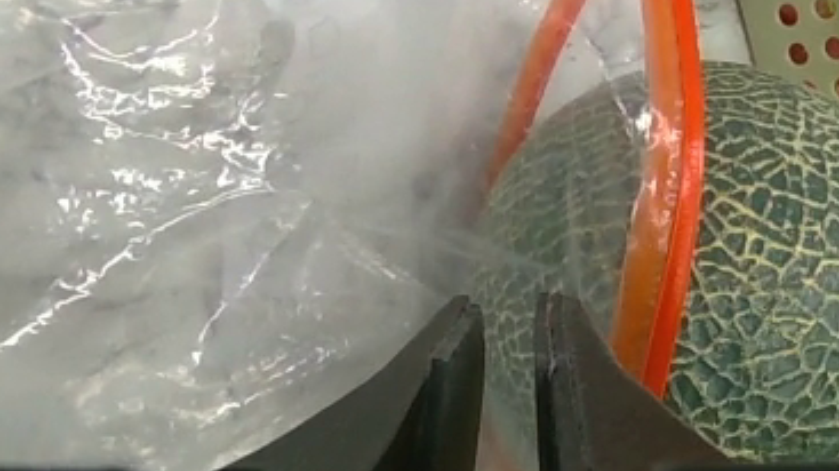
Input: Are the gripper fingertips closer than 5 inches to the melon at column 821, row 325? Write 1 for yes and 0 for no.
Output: 1
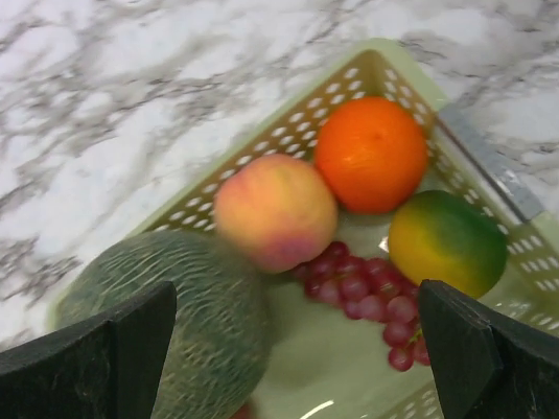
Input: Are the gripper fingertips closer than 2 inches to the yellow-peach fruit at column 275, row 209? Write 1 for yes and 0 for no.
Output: 0
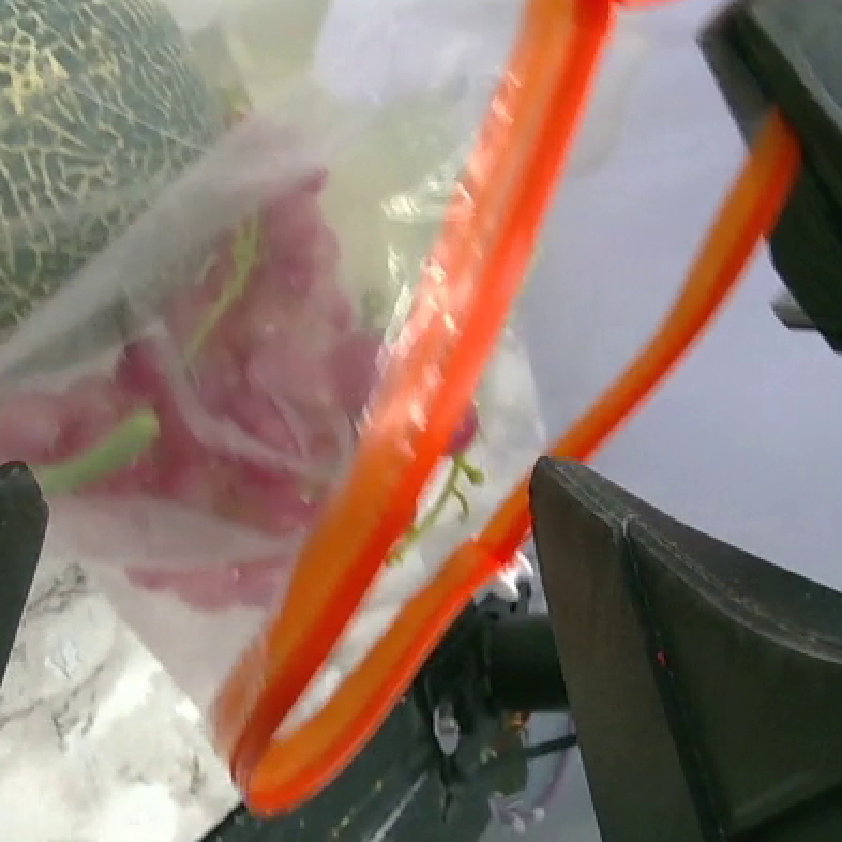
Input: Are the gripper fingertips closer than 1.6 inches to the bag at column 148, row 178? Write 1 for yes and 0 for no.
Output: 0
